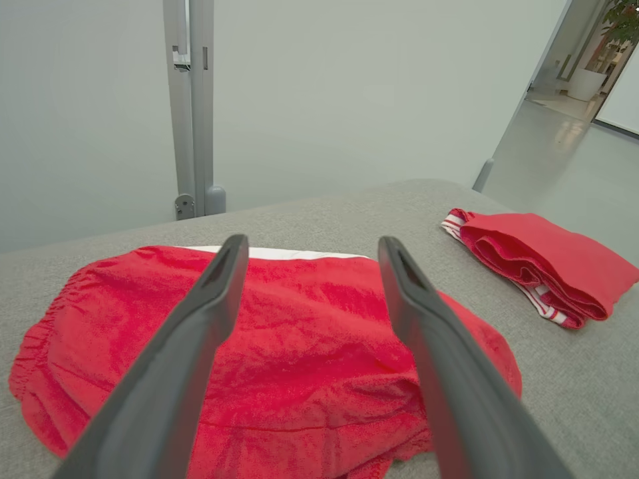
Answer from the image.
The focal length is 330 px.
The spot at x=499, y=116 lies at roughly 107cm from the camera.
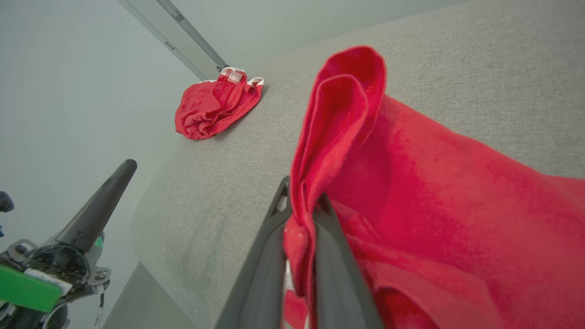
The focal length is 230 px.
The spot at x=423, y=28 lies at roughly 28cm from the camera.
